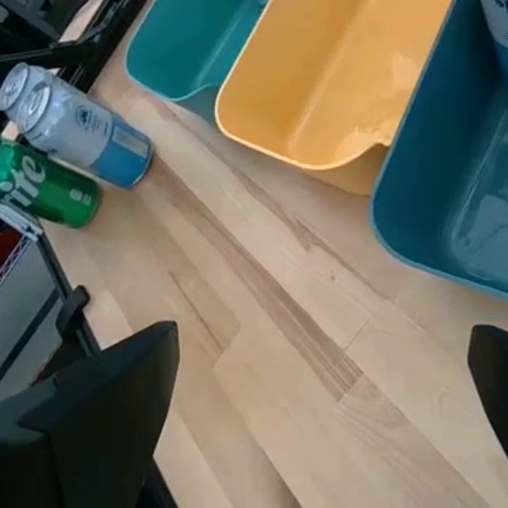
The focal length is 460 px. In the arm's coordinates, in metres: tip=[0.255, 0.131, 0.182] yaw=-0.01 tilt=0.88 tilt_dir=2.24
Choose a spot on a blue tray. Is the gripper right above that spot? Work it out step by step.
Blue tray: pixel (486, 217)
Spot straight below the gripper: (504, 368)
Gap right in the picture ≈ 0.001 m
Gap up in the picture ≈ 0.091 m
Picture right, in the arm's axes = (cos(yaw), sin(yaw)) = (cos(-0.01), sin(-0.01)) = (1.000, -0.010)
Picture up, in the arm's axes = (-sin(yaw), cos(yaw)) = (0.010, 1.000)
Move = gap right × picture right + gap up × picture up = 0.001 × (1.000, -0.010) + 0.091 × (0.010, 1.000) = (0.002, 0.091) m
New position = tip + move = (0.255, 0.131) + (0.002, 0.091) = (0.257, 0.222) m
Distance to move = √(0.002² + 0.091²) = 0.091 m
Lined up (within 0.02 m)? 0.091 ≥ 0.02, so no
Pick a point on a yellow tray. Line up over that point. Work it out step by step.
Yellow tray: pixel (316, 91)
Spot straight below the gripper: (504, 368)
Gap right in the picture ≈ -0.117 m
Gap up in the picture ≈ 0.230 m
Picture right, in the arm's axes = (cos(yaw), sin(yaw)) = (cos(-0.01), sin(-0.01)) = (1.000, -0.010)
Picture up, in the arm's axes = (-sin(yaw), cos(yaw)) = (0.010, 1.000)
Move = gap right × picture right + gap up × picture up = -0.117 × (1.000, -0.010) + 0.230 × (0.010, 1.000) = (-0.115, 0.231) m
New position = tip + move = (0.255, 0.131) + (-0.115, 0.231) = (0.140, 0.362) m
Distance to move = √((-0.115)² + 0.231²) = 0.258 m
Lined up to begin with (within 0.02 m)? 0.258 ≥ 0.02, so no
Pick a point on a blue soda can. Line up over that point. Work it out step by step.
Blue soda can: pixel (74, 129)
Spot straight below the gripper: (504, 368)
Gap right in the picture ≈ -0.323 m
Gap up in the picture ≈ 0.222 m
Picture right, in the arm's axes = (cos(yaw), sin(yaw)) = (cos(-0.01), sin(-0.01)) = (1.000, -0.010)
Picture up, in the arm's axes = (-sin(yaw), cos(yaw)) = (0.010, 1.000)
Move = gap right × picture right + gap up × picture up = -0.323 × (1.000, -0.010) + 0.222 × (0.010, 1.000) = (-0.321, 0.225) m
New position = tip + move = (0.255, 0.131) + (-0.321, 0.225) = (-0.066, 0.356) m
Distance to move = √((-0.321)² + 0.225²) = 0.392 m
Lined up to begin with (within 0.02 m)? 0.392 ≥ 0.02, so no
